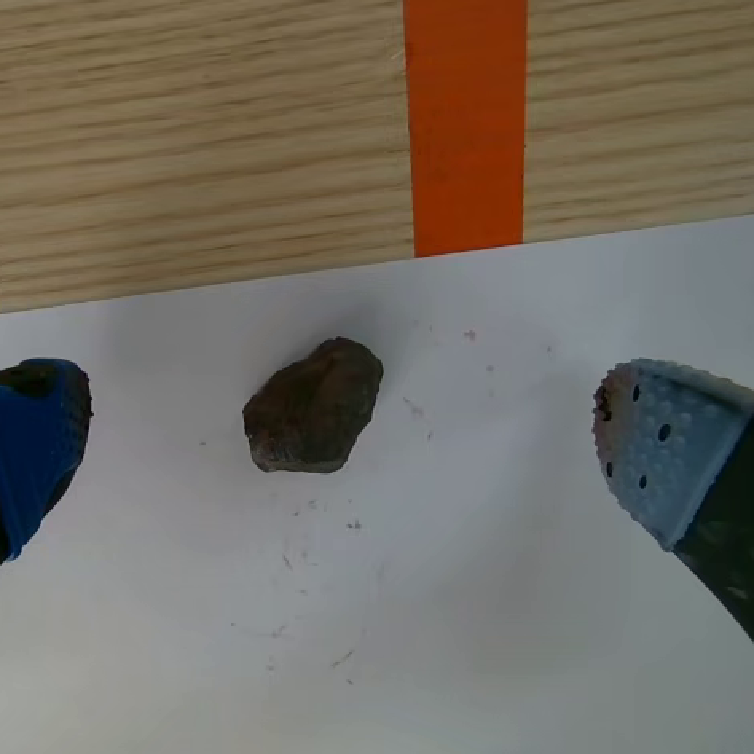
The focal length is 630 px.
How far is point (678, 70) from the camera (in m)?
0.105
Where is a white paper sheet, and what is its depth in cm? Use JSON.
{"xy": [442, 628], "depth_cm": 15.5}
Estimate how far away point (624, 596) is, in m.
0.152
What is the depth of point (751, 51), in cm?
10.4
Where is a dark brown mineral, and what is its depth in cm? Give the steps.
Pixel: (314, 407)
Opposite edges: (259, 468), (373, 354)
Size in the image = √((373 − 259)² + (468 − 354)²) = 161 px
True size ≈ 3.0 cm
Depth = focal length × true size / size in the image = 630 × 3.0 / 161 = 11.7 cm
